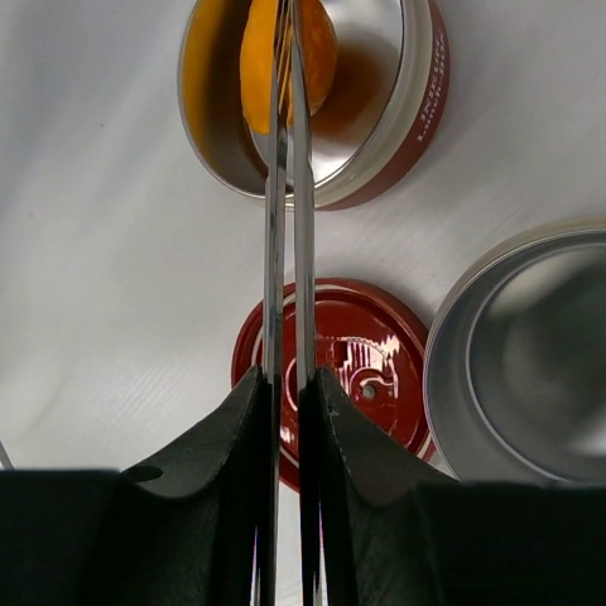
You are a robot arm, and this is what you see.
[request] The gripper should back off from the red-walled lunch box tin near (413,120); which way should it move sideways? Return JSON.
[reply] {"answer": "left"}
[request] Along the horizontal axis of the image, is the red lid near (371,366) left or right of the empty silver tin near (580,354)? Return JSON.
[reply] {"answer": "left"}
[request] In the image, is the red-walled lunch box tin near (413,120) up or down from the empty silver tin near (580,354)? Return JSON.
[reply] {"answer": "up"}
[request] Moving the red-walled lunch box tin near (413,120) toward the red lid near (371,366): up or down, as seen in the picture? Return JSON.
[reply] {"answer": "down"}
